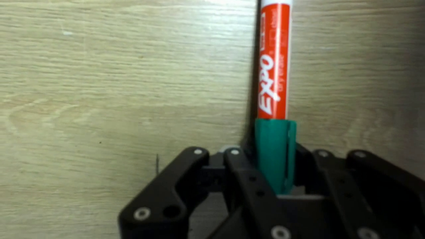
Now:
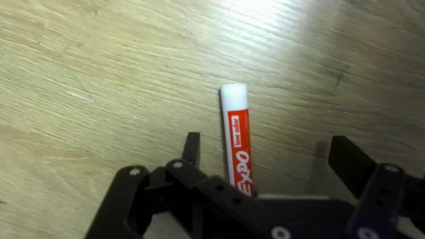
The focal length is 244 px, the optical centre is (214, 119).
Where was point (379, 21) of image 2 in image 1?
out of view
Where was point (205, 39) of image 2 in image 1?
out of view
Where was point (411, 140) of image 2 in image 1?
out of view
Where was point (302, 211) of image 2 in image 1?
on the gripper
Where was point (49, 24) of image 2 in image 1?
out of view
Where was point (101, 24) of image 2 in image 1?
out of view
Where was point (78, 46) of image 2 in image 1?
out of view
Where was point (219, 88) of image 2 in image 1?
out of view
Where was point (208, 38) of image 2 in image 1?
out of view
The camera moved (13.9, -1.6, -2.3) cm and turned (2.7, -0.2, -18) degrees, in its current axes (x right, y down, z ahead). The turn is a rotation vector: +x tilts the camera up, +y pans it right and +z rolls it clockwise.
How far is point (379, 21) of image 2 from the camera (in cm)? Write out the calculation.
Same point in image 1: out of view, so can't triangulate
Depth ≈ 16.5 cm
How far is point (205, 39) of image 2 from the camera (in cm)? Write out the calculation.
Same point in image 1: out of view, so can't triangulate
Depth ≈ 17.3 cm
